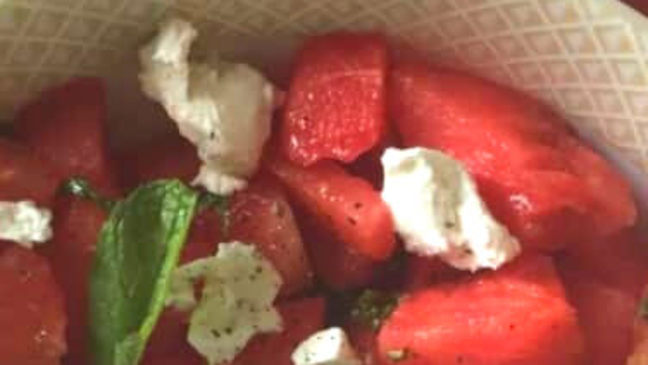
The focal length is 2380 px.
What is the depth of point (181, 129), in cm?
41.8
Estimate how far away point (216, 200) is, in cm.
42.1
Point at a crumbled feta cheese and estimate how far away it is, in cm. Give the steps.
Position in the image: (209, 105)
Edge pixels: (161, 28), (254, 173)
Apparent span = √((254 - 161)² + (173 - 28)²) = 172 px
True span ≈ 3.0 cm
Depth = focal length · true span / apparent span = 2380 · 3.0 / 172 = 41.5 cm
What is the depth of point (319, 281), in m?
0.434
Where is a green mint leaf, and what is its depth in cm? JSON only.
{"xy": [135, 272], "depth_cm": 41.1}
